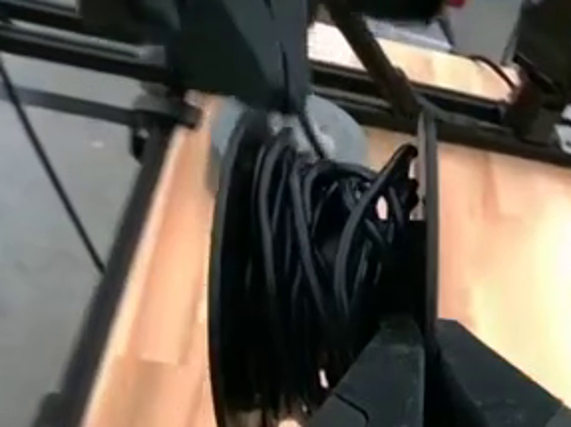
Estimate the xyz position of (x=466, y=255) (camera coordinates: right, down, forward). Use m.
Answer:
(0.162, 0.037, 0.559)

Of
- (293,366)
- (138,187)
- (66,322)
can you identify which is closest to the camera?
(293,366)

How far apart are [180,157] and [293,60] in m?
0.44

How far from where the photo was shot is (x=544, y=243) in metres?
0.59

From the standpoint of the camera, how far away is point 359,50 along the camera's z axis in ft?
2.01

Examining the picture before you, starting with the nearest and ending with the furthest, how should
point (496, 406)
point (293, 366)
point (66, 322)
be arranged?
point (496, 406) → point (293, 366) → point (66, 322)

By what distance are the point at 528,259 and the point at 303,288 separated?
50.5 centimetres

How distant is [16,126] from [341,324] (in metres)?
1.75

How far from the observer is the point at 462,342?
90 mm

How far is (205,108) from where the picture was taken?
0.64 metres

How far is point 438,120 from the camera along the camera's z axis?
66.1cm

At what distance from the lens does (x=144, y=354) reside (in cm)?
44.4

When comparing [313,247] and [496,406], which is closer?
[496,406]

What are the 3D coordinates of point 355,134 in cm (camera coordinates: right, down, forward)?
(6.3, -7.0, 57.1)

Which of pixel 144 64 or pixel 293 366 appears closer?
pixel 293 366

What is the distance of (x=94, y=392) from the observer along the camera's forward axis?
41.9cm

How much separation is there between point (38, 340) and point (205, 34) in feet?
4.13

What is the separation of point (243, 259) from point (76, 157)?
163.3 centimetres

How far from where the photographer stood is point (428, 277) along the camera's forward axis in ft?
0.34

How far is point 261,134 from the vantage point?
13.0 centimetres

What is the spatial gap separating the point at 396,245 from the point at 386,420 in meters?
0.05

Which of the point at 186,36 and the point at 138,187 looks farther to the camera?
the point at 138,187

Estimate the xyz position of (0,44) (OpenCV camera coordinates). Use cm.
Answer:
(-26.4, -15.8, 64.6)
